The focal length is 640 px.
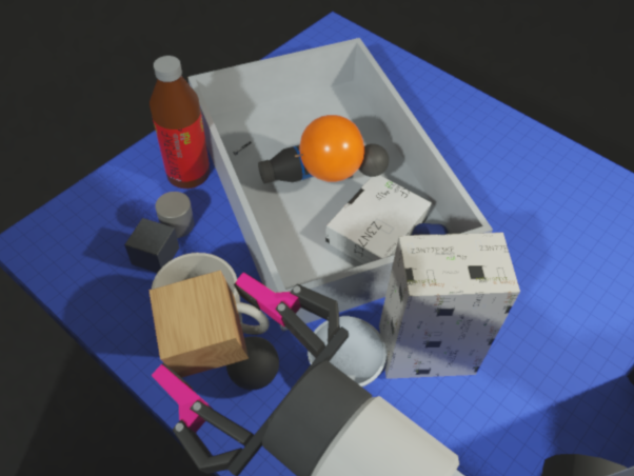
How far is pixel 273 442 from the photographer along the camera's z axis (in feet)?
1.185

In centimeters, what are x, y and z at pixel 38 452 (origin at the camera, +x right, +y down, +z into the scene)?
(-55.9, 43.0, 129.3)

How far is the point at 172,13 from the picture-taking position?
7.125 feet

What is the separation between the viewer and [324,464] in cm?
34.4

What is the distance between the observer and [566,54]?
209.7 cm

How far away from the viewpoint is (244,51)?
2.062m

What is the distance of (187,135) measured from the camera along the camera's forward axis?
79.2cm

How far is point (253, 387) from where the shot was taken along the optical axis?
67.0 centimetres

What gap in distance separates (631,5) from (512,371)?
2032 millimetres

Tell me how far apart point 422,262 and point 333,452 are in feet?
0.916

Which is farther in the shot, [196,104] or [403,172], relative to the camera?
[403,172]

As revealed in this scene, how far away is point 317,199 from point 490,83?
4.372ft

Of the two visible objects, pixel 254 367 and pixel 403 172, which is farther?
pixel 403 172

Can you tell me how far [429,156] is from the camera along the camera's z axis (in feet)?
2.720

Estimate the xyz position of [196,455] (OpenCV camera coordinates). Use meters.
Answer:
(-0.069, 0.124, 0.367)

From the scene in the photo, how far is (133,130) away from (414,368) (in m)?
1.382

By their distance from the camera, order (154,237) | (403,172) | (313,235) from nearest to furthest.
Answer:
(154,237) → (313,235) → (403,172)

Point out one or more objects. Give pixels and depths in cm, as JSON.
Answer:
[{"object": "bottle", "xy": [178, 125], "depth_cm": 77.5}, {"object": "ball", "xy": [374, 160], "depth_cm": 80.8}, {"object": "cube", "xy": [198, 324], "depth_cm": 38.9}, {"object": "box", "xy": [446, 303], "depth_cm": 58.6}]
